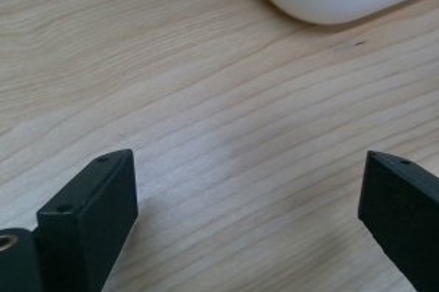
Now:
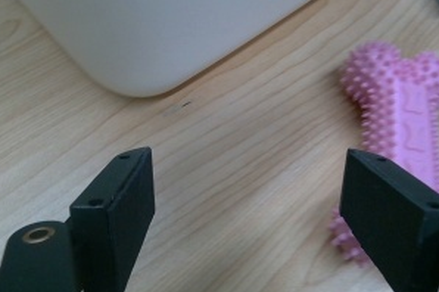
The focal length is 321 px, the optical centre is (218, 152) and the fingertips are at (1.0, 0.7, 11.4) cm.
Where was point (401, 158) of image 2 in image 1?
out of view
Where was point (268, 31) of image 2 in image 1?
out of view
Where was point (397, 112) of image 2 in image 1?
out of view
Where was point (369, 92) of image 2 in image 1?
out of view
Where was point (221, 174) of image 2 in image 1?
[406, 123]
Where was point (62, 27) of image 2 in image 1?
out of view
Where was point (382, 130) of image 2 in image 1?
out of view
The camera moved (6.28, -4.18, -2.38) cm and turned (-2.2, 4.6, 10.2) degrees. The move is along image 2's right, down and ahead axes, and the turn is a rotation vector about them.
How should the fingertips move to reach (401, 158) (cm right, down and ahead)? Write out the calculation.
In image 1: out of view, so can't triangulate
Estimated depth ≈ 13.9 cm
Right of the camera = (x - centre x) * depth / focal length = (401 - 218) * 13.9 / 321 = 7.9 cm
Down from the camera = (y - centre y) * depth / focal length = (158 - 152) * 13.9 / 321 = 0.3 cm
From the fingertips = (right, down, depth) - fingertips = (7.9, 0.3, 13.9) - (1.0, 0.7, 11.4) = (6.9, -0.4, 2.5) cm
Between the fingers? no
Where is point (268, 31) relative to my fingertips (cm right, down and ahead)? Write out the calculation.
In image 1: out of view, so can't triangulate
Estimated depth ≈ 20.6 cm
Right of the camera = (x - centre x) * depth / focal length = (268 - 218) * 20.6 / 321 = 3.2 cm
Down from the camera = (y - centre y) * depth / focal length = (31 - 152) * 20.6 / 321 = -7.8 cm
From the fingertips = (right, down, depth) - fingertips = (3.2, -7.8, 20.6) - (1.0, 0.7, 11.4) = (2.2, -8.5, 9.2) cm
Between the fingers? no
